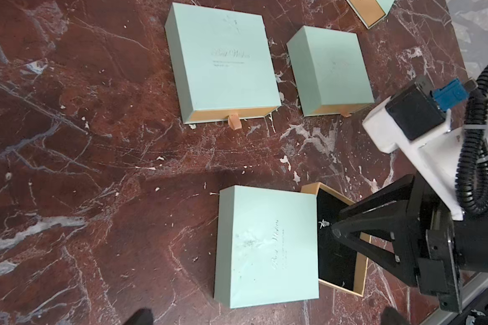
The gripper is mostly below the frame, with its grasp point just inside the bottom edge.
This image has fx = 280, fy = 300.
Is the gripper pointing at the mint-green jewelry box near column 265, row 245 tightly enough, meaning within 4.3 cm?
=> No.
Quick one: depth of the mint-green jewelry box near column 265, row 245, in centimeters? Tell me briefly.
=> Close to 24.7 cm.
